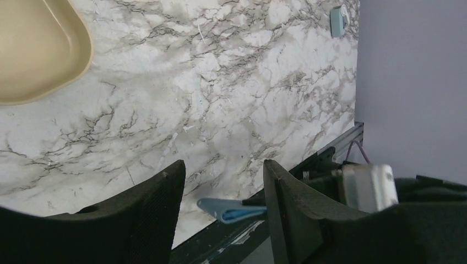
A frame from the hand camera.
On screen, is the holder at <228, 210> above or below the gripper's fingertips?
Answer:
In the image, the holder at <228, 210> is below the gripper's fingertips.
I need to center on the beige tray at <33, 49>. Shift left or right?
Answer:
Left, I think.
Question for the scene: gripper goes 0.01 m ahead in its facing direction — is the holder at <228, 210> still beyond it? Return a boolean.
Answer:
True
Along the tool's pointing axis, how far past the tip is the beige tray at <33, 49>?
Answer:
Looks like 11.4 cm.
